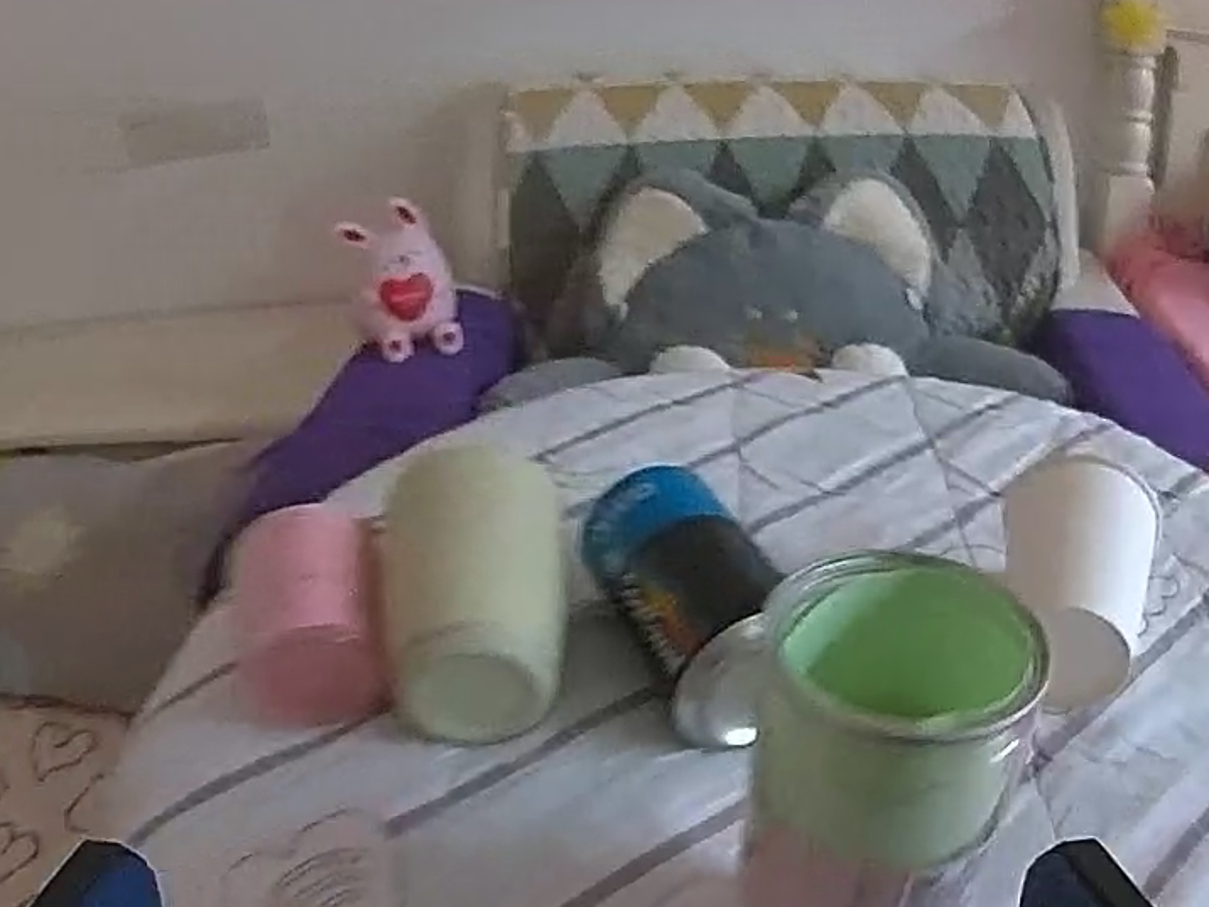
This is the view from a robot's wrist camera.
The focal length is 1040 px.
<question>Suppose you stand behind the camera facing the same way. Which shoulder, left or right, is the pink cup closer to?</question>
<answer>Left.</answer>
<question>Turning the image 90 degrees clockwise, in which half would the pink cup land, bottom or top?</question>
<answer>Top.</answer>
